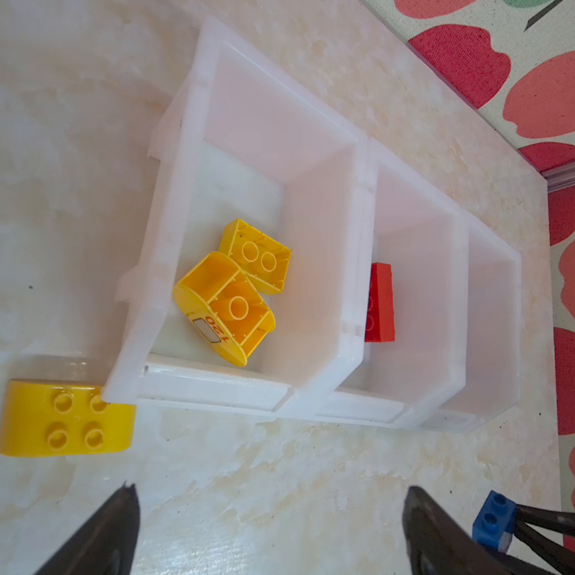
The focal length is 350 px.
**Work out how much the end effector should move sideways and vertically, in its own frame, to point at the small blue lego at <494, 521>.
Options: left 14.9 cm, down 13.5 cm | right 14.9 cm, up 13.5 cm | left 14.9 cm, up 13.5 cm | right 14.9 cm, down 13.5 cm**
right 14.9 cm, down 13.5 cm

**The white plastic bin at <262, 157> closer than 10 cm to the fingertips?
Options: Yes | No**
No

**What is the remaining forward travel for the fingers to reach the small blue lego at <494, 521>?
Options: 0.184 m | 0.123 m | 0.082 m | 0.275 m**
0.082 m

